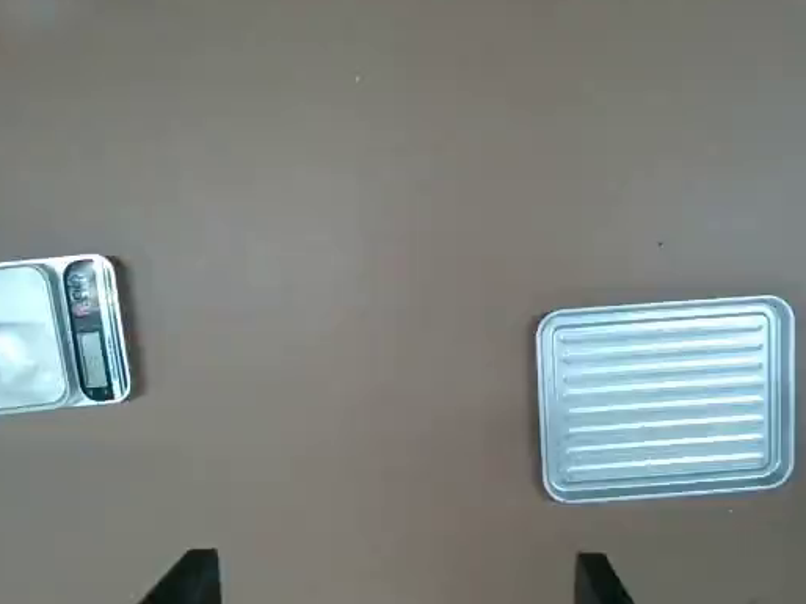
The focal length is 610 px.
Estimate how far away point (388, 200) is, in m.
0.599
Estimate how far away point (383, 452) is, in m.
0.630
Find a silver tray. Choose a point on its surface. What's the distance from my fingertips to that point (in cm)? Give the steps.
Where the fingertips would meet: at (401, 562), depth: about 15.6 cm
Silver tray: at (667, 399), depth: about 61.9 cm
Forward = object depth - fingertip depth = 61.9 - 15.6 = 46.3 cm
Right of the fingertips: about 24.6 cm
Down from the fingertips: about -1.5 cm
Total distance = sqrt(forward^2 + right^2 + down^2) = sqrt(46.3^2 + 24.6^2 + (-1.5)^2) = 52.5 cm
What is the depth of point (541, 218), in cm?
60.0
